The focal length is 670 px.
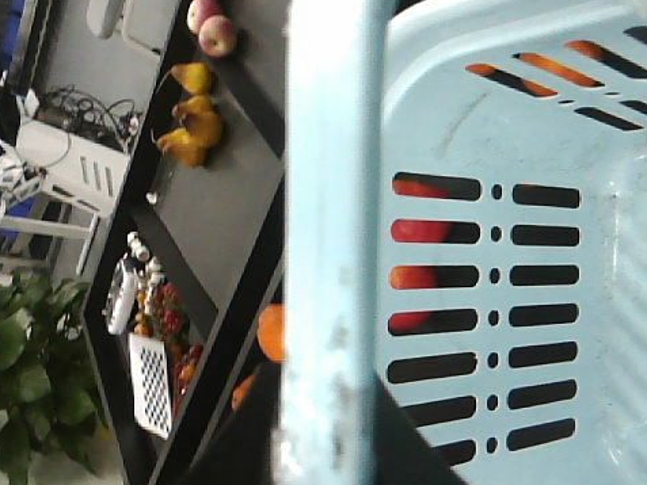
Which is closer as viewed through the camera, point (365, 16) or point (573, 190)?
point (365, 16)

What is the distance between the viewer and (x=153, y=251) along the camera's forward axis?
151.3cm

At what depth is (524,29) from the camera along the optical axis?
18.5cm

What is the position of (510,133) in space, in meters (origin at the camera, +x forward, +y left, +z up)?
(0.254, -0.071, 0.041)

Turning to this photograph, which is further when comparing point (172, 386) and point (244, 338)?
point (172, 386)

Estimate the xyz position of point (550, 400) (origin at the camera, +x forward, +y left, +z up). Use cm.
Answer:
(28.9, -9.6, -6.7)

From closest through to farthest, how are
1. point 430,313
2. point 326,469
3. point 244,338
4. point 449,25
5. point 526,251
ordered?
1. point 326,469
2. point 449,25
3. point 430,313
4. point 526,251
5. point 244,338

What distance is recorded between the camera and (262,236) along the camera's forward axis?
41.92 inches

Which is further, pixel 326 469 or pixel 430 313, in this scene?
pixel 430 313

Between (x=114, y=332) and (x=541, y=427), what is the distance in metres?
1.492

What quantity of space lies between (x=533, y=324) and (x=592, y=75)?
110mm

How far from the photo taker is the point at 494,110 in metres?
0.240

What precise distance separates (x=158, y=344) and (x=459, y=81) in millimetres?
1284

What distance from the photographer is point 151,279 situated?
5.035 feet

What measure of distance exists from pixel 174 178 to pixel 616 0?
4.866ft

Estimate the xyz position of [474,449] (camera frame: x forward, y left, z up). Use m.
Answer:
(0.268, -0.060, -0.082)

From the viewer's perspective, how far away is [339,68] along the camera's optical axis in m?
0.081

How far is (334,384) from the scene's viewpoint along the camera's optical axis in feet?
0.267

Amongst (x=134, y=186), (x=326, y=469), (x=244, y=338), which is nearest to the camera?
(x=326, y=469)

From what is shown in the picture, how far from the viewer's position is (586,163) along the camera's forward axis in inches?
11.34

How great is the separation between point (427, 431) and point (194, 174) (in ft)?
4.251

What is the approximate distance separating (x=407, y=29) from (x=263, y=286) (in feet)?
3.039

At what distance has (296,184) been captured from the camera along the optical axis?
8.4 centimetres
